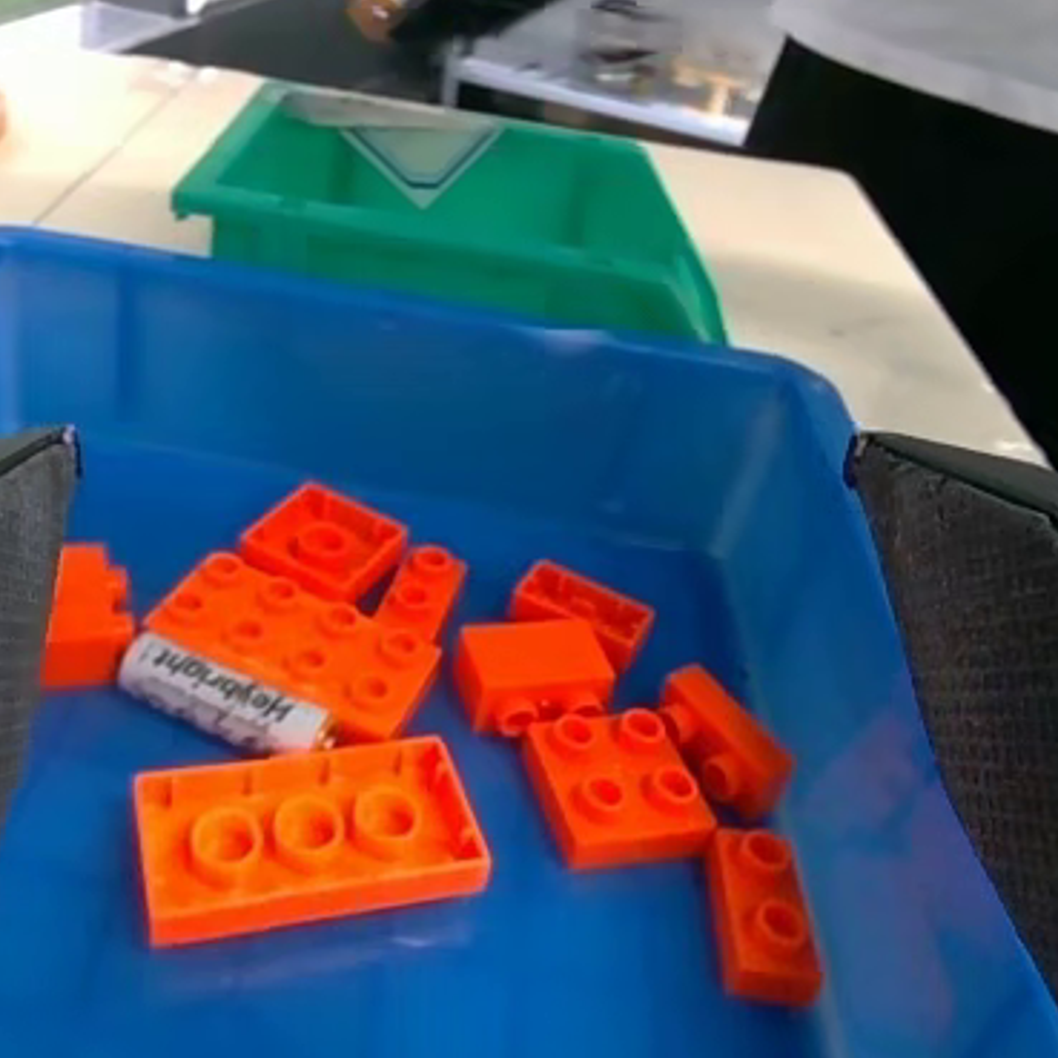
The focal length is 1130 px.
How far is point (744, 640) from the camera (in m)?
0.28
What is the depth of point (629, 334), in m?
0.30
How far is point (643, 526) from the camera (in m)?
0.31
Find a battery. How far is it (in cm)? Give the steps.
Pixel: (173, 678)
Opposite edges: (123, 657), (325, 747)
Size in the image = √((325 - 123)² + (747 - 657)²) = 221 px
Real size ≈ 4.7 cm
Depth = focal length · real size / size in the image = 1130 · 4.7 / 221 = 24.0 cm
